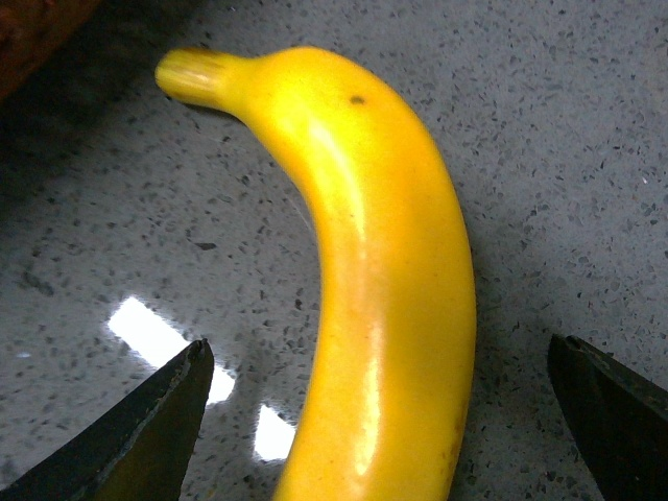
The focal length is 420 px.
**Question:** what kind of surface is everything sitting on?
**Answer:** a speckled grey, stone-like surface

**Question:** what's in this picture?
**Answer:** a shiny yellow banana, maybe a fake one, lies on a speckled grey surface between two dark gripper fingers, with part of a brownish-orange object in the top left corner.

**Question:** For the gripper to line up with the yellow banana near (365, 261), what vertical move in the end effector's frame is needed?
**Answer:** Up: 23 mm.

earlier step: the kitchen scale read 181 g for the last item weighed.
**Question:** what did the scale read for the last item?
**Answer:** 181 g

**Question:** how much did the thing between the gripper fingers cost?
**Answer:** i can't tell its price from a photo.

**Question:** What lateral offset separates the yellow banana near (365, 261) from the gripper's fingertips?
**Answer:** Left: 1 mm.

